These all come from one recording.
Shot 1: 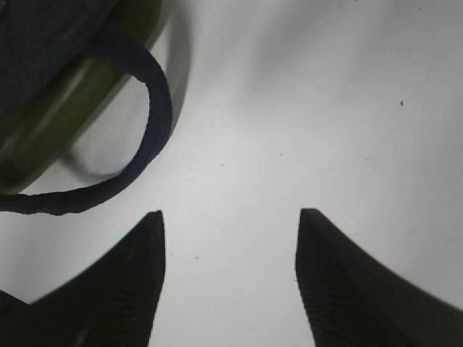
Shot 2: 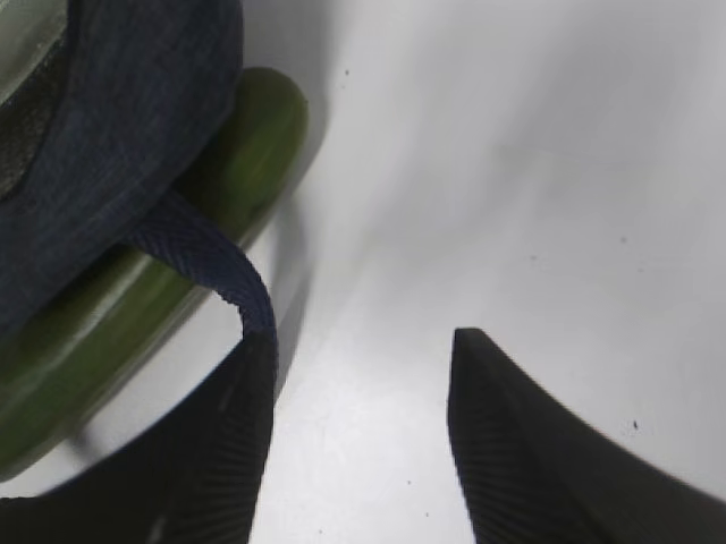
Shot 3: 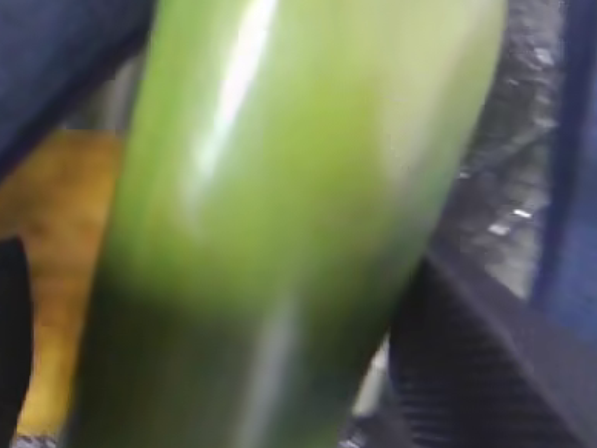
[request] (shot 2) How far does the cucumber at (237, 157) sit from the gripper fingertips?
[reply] 3.1 inches.
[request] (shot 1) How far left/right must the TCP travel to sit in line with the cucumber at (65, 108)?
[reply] Left by 3.4 inches.
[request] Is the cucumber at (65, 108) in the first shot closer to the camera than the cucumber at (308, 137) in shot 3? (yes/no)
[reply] No.
